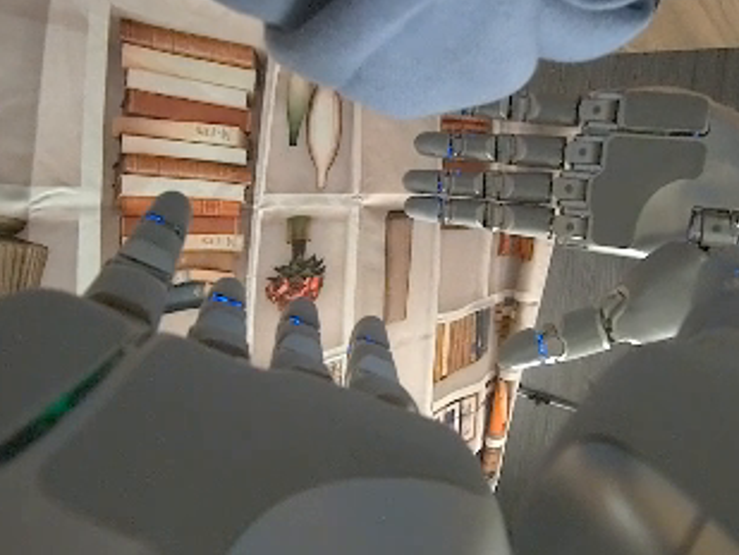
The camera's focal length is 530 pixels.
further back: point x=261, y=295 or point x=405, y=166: point x=405, y=166
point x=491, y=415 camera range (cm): 116
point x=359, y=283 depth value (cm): 76
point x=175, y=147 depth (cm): 52
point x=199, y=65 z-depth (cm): 51
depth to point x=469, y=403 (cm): 107
